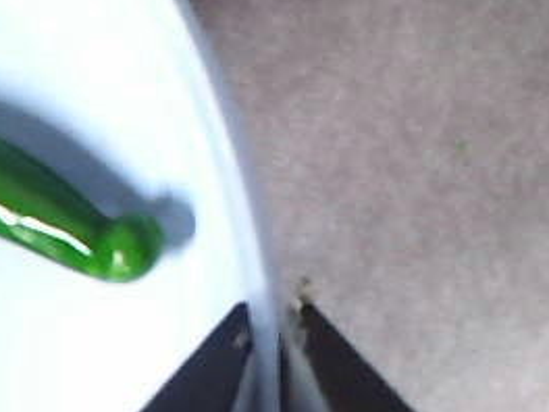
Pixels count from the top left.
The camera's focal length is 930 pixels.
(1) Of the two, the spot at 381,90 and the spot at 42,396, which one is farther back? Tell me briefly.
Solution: The spot at 381,90.
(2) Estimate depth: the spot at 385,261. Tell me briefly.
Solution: The depth is 24.8 cm.
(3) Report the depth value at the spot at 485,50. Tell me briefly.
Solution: Somewhere near 23.1 cm.
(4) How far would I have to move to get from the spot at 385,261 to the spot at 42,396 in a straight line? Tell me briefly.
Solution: It's about 10.3 cm.
